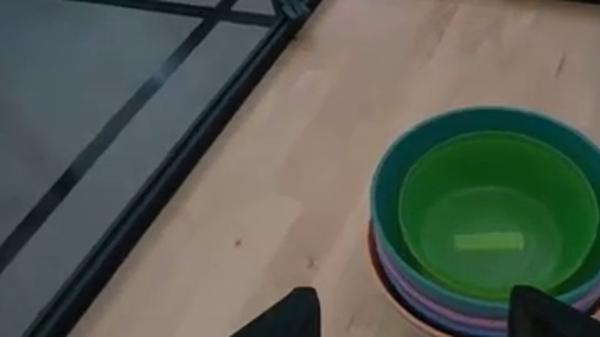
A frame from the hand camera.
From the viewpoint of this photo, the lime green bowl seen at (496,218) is 352 millimeters away.
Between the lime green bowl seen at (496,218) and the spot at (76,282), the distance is 343 millimeters.
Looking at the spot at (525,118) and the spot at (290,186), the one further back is the spot at (290,186).
